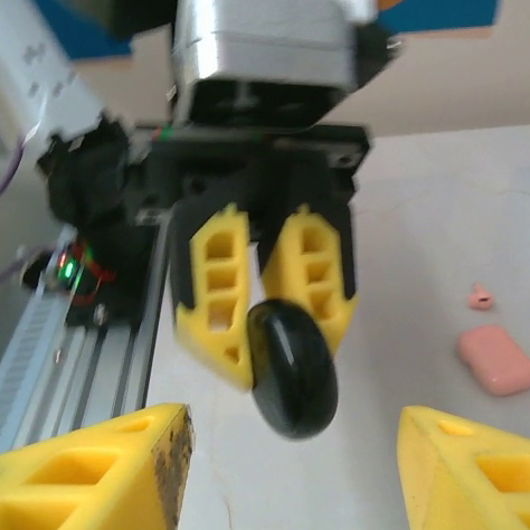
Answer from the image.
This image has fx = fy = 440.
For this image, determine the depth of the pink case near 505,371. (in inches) Roughly 13.0 in.
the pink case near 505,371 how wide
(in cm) Roughly 5.7 cm.
